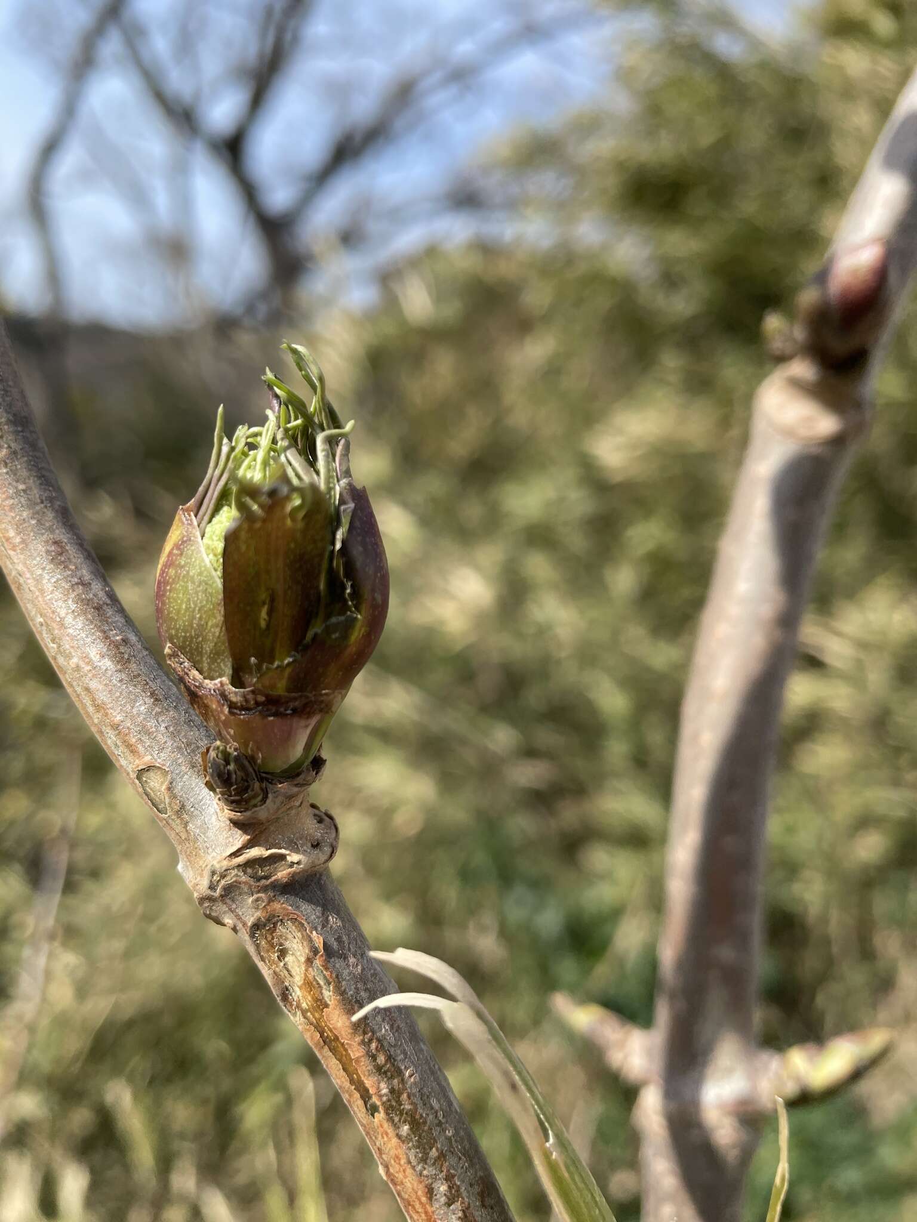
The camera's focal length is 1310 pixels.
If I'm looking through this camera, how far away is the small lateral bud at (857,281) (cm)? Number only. 11.3
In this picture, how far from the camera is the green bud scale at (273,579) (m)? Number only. 0.083
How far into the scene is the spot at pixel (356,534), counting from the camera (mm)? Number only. 86
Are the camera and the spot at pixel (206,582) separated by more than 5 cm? yep
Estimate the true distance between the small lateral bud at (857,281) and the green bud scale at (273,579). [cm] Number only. 6.1
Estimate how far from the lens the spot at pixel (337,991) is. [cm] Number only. 8.7
